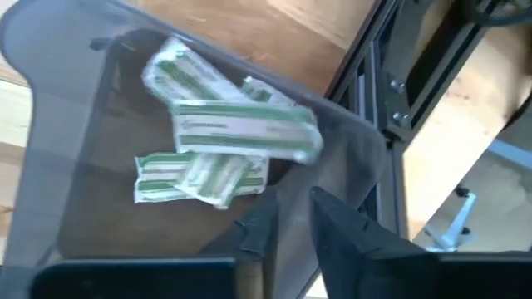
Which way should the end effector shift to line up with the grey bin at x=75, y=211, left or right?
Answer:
left
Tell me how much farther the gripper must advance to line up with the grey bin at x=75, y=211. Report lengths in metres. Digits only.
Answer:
0.060
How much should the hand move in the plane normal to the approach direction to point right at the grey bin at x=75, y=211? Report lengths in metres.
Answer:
0.144 to the left, 0.048 down
